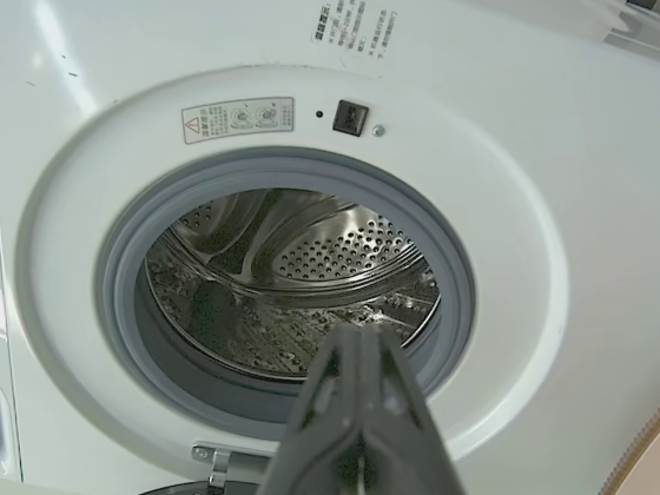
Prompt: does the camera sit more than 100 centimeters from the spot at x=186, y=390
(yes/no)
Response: no

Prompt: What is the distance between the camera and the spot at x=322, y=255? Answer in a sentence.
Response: From where the picture was taken, the spot at x=322, y=255 is about 95.2 centimeters away.

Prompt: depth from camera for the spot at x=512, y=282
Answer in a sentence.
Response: The estimated depth of the spot at x=512, y=282 from the camera is 50.9 centimeters.

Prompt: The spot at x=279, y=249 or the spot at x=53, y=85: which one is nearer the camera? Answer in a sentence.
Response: Of the spot at x=279, y=249 and the spot at x=53, y=85, nearest the camera position is the spot at x=53, y=85.

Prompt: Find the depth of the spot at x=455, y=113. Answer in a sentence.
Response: In camera coordinates, the spot at x=455, y=113 has a depth of 41.3 centimeters.

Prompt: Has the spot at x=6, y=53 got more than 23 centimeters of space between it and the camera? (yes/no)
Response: yes

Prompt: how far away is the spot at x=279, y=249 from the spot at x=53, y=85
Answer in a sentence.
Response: The distance separating the spot at x=53, y=85 and the spot at x=279, y=249 is roughly 56.6 centimeters.

